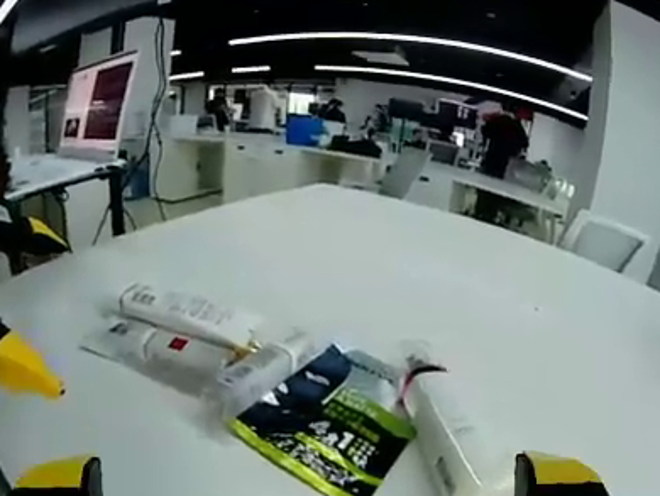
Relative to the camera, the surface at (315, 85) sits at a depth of 540.3cm.
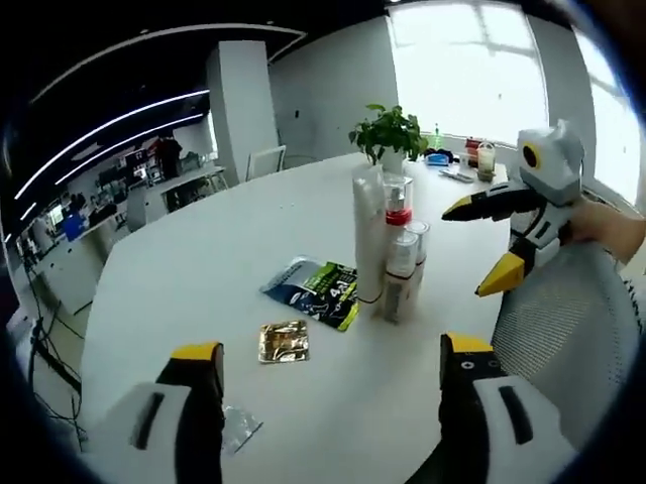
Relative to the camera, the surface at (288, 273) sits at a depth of 36.3cm.
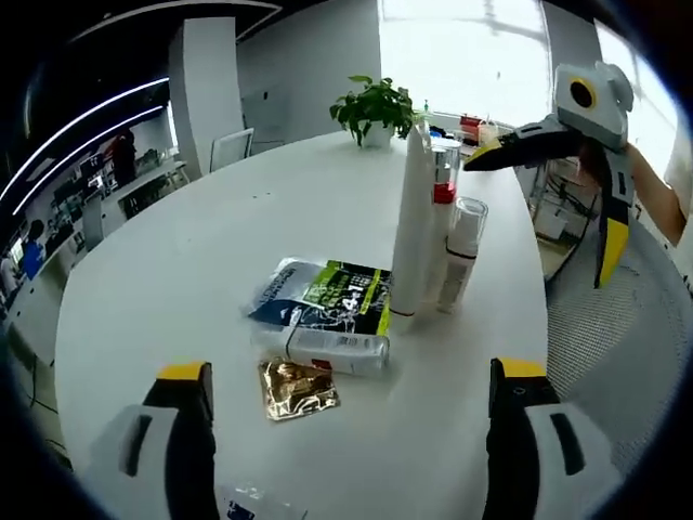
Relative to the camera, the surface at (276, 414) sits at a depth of 15.0cm.
